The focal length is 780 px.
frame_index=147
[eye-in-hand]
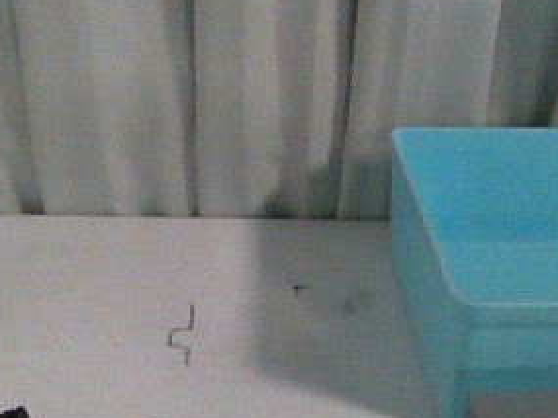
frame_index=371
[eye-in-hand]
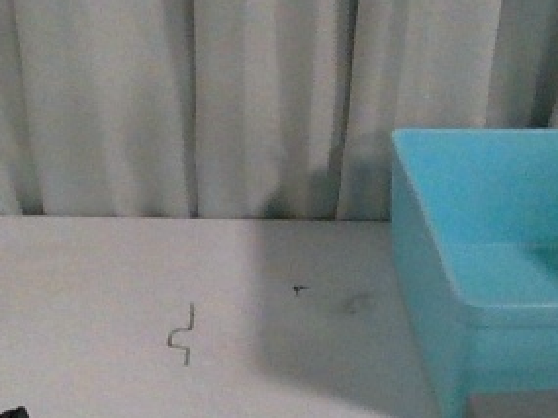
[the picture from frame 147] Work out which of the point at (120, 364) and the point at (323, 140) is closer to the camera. point at (120, 364)
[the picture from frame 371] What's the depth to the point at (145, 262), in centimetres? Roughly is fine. 62
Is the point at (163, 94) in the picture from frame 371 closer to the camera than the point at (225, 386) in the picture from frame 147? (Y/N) N.
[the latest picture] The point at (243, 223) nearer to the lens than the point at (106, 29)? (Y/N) N.
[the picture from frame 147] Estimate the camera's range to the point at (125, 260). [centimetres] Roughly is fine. 62
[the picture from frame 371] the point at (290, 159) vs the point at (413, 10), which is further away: point at (290, 159)
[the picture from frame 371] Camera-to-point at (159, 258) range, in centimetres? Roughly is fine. 62
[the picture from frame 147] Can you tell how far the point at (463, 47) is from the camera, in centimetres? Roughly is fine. 60
